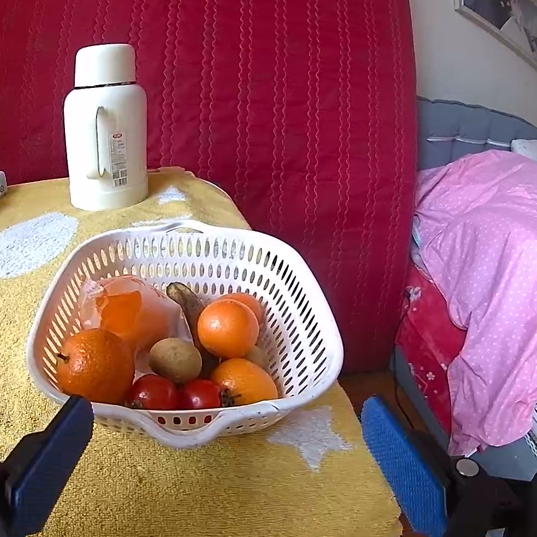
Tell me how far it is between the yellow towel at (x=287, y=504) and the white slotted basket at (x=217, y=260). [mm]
187
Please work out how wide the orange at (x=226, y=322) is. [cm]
3.6
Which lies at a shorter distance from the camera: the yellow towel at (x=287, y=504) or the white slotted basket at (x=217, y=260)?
yellow towel
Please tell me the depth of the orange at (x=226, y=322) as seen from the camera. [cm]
19.7
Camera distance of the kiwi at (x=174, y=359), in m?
0.173
